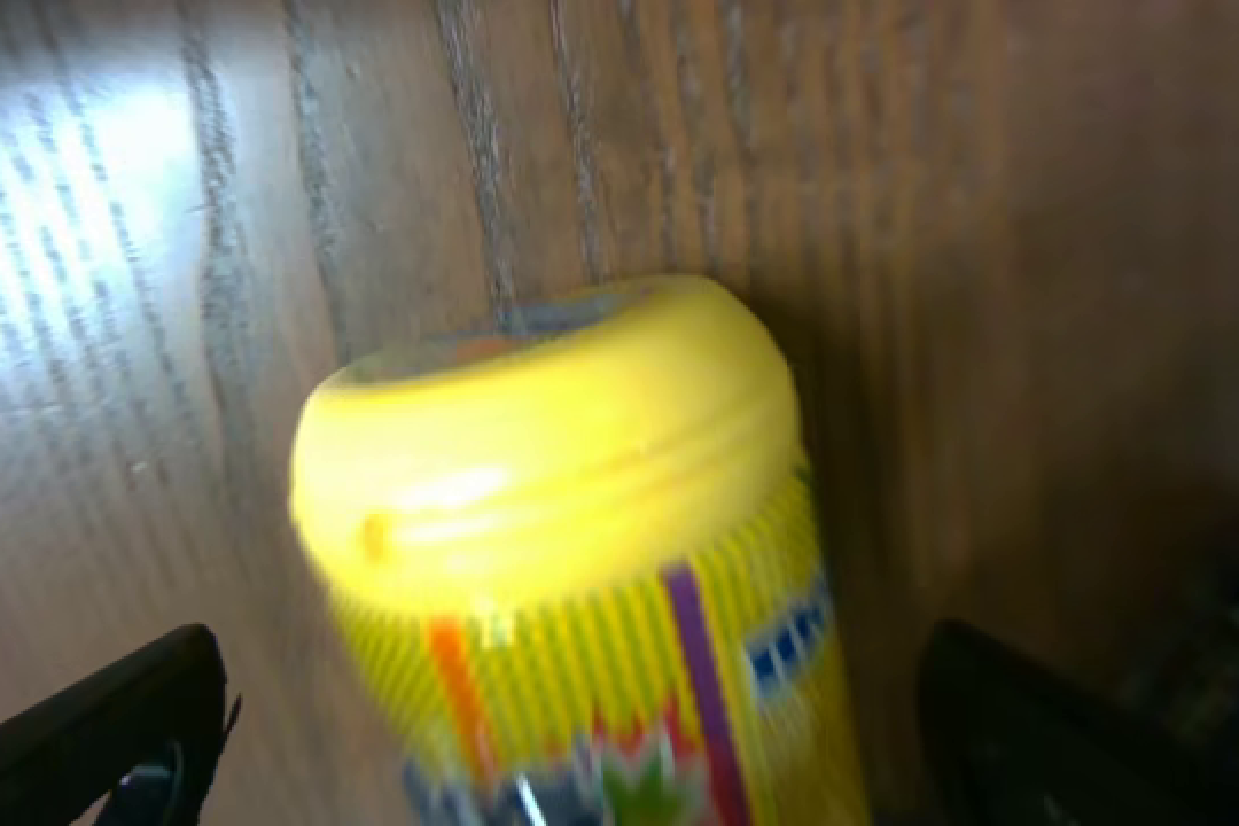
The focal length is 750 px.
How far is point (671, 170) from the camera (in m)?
0.11
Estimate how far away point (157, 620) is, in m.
0.13
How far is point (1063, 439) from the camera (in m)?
0.12
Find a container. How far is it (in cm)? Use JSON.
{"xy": [554, 473], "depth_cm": 6.4}
